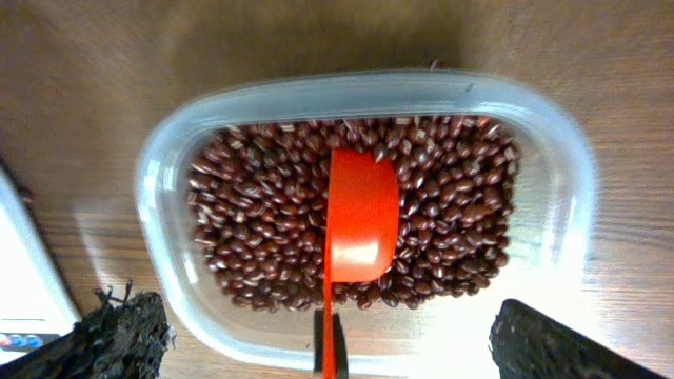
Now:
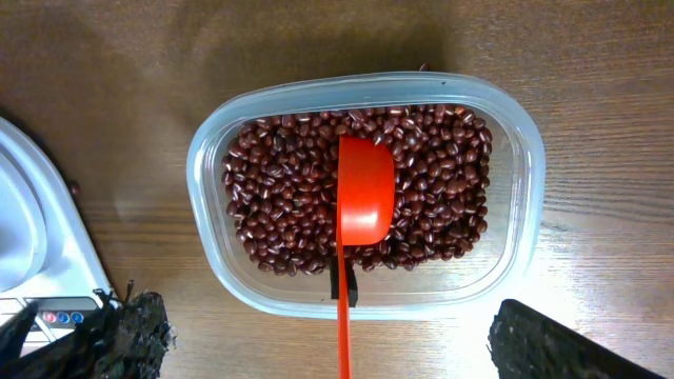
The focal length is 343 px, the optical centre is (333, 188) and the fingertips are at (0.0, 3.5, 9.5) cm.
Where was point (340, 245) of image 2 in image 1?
[328, 282]
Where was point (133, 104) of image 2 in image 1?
[91, 101]
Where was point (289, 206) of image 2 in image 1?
[269, 231]
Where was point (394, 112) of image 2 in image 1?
[400, 122]
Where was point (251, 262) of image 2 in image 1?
[223, 296]
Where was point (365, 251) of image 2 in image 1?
[361, 285]
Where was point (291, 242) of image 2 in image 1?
[271, 273]
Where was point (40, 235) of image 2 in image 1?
out of view
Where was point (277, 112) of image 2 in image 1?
[254, 117]
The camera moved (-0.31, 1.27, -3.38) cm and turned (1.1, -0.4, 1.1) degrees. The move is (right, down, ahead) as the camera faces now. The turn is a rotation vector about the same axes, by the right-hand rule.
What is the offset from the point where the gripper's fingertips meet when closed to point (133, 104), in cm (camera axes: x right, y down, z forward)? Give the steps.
In image 1: (91, 101)
Lens distortion: small
Without the rotation = (91, 101) rotated by (-1.1, 0.4, -1.1) degrees = (94, 113)
Parallax in x = 94 − 133 = -39 px
Pixels from centre = 94 − 333 = -239 px
Depth = (focal length × move right − pixels from centre × move ahead) / parallax = (343 × (-0.31) − (-239) × (-3.38)) / (-39) = (-106.33 − 807.82) / (-39) = -914.15 / (-39) = 23.4 cm
Right of the camera ≈ -13.8 cm
Down from the camera ≈ -5.8 cm
From the fingertips = (right, down, depth) − fingertips = (-13.8, -5.8, 23.4) − (0.0, 3.5, 9.5) = (-13.8, -9.3, 13.9) cm
Between the fingers? no
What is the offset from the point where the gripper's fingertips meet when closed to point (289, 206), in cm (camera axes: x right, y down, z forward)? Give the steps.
In image 1: (269, 231)
Lens distortion: small
Without the rotation = (269, 231) rotated by (-1.1, 0.4, -1.1) degrees = (272, 239)
Parallax in y = 239 − 206 = 33 px
Pixels from centre = 239 − 188 = 51 px
Depth = (focal length × move down − pixels from centre × move ahead) / parallax = (343 × 1.27 − 51 × (-3.38)) / 33 = (435.61 − (-172.38)) / 33 = 607.99 / 33 = 18.4 cm
Right of the camera = (x − centre x) × depth / focal length = (289 − 333) × 18.4 / 343 = -2.4 cm
Down from the camera = (y − centre y) × depth / focal length = (206 − 188) × 18.4 / 343 = 1.0 cm
From the fingertips = (right, down, depth) − fingertips = (-2.4, 1.0, 18.4) − (0.0, 3.5, 9.5) = (-2.4, -2.5, 8.9) cm
Between the fingers? no
